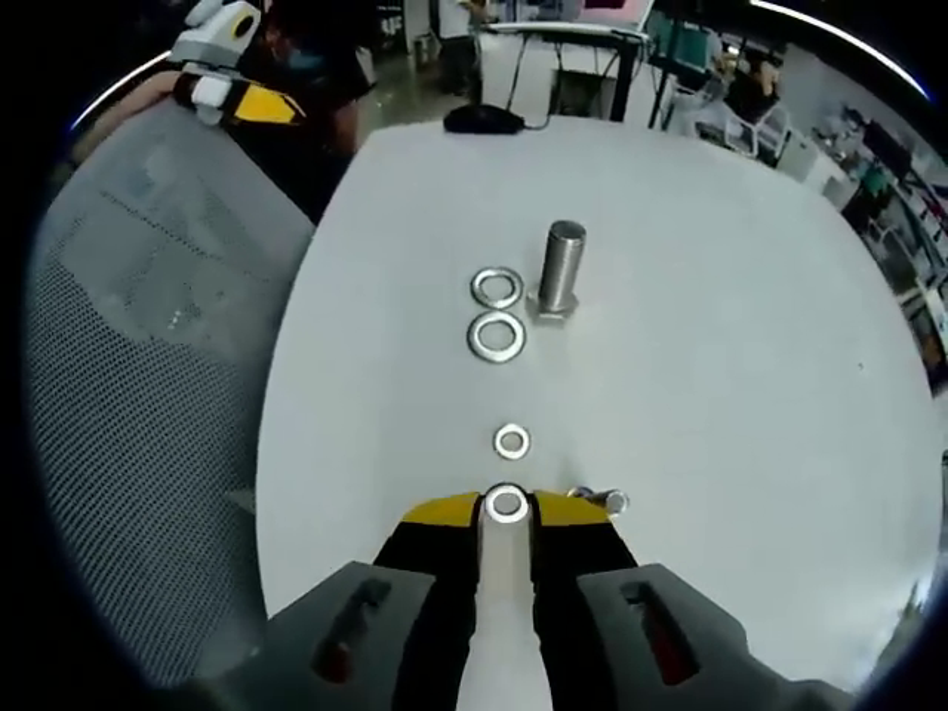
1. narrower than 0.98 inches, the small shiny washer at 492,317?
No.
